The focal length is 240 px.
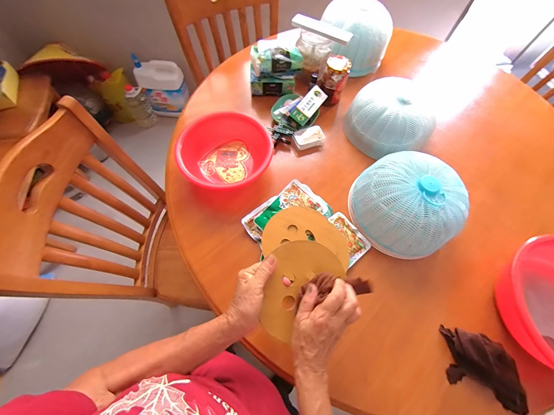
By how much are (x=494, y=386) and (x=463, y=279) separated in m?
0.196

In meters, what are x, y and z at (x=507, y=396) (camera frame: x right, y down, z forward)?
(0.417, 0.343, 0.437)

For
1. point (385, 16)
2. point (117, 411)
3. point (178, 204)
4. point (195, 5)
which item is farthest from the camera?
point (195, 5)

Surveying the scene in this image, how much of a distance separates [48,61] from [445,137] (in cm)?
181.6

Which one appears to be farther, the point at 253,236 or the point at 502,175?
the point at 502,175

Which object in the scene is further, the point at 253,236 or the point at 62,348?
the point at 62,348

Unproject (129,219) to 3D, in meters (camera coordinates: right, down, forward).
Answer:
(-0.468, 0.038, 0.764)

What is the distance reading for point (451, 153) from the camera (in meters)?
0.683

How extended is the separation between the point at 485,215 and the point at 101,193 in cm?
100.1

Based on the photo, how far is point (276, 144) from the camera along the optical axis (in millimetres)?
685

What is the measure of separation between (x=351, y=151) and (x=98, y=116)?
61.79 inches

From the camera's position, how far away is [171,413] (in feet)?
0.804

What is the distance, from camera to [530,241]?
48.9 cm

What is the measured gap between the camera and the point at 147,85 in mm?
1453

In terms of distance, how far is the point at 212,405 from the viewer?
280mm

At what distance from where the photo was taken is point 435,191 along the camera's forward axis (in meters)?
0.484

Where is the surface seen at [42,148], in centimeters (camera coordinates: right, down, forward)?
(-48.5, -12.2, 49.9)

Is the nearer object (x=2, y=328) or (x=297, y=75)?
(x=297, y=75)

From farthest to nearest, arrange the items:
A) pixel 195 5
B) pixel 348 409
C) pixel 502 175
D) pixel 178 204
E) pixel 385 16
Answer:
pixel 195 5 > pixel 385 16 > pixel 502 175 > pixel 178 204 > pixel 348 409

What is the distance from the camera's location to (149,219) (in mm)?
829

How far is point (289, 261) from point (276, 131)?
393 mm

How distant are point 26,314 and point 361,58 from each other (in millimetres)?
1571

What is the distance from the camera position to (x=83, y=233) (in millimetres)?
615
